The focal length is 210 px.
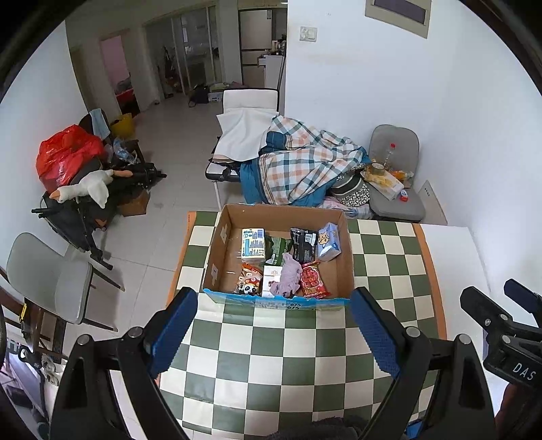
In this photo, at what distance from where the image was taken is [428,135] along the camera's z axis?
0.98 metres

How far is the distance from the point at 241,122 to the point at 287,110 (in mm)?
326

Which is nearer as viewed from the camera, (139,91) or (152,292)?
(152,292)

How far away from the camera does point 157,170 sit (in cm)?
178.1

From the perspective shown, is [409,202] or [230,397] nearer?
[230,397]

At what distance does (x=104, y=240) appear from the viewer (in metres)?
1.44

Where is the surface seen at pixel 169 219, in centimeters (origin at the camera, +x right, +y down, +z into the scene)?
(-84.4, -9.0, 156.0)

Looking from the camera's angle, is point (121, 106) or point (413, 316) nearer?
point (413, 316)

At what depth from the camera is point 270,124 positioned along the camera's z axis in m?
1.18

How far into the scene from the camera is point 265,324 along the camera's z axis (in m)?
0.48

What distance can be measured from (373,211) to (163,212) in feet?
5.26

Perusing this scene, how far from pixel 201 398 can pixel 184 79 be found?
475.1 centimetres

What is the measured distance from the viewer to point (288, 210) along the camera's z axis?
21.83 inches

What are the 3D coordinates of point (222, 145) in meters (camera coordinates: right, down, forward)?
(-0.327, -0.558, 1.263)

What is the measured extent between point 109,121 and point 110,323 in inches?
124.98

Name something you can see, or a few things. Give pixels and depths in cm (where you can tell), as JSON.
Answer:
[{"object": "lilac soft toy", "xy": [288, 276], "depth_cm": 47.5}, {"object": "white goose plush", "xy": [88, 188]}, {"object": "open cardboard box", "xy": [345, 257], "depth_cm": 49.3}, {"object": "green-and-white checkered table", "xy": [271, 352], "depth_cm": 43.6}, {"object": "plaid blanket", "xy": [305, 166], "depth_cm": 106.8}, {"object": "grey chair", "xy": [389, 209], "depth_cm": 107.0}]

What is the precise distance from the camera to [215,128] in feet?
7.91

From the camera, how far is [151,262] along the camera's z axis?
1338 millimetres
